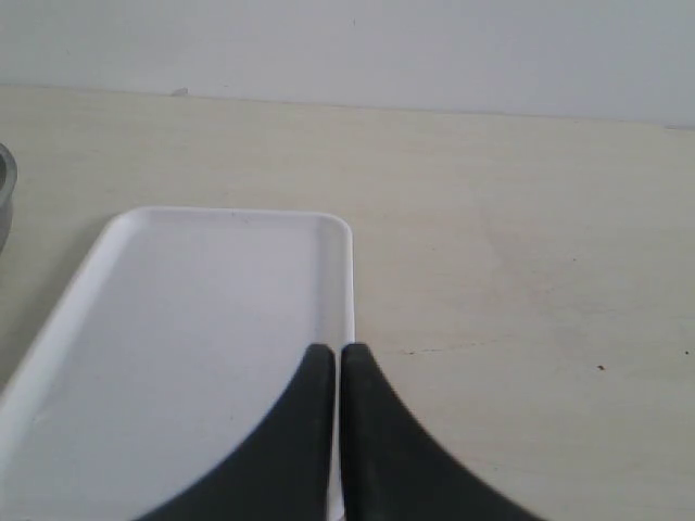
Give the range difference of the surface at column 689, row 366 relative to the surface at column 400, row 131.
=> approximately -11.0 inches
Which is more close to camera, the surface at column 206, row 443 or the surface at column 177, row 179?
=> the surface at column 206, row 443
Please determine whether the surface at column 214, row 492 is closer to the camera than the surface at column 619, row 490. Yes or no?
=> yes
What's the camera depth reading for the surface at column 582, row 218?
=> approximately 19.6 inches
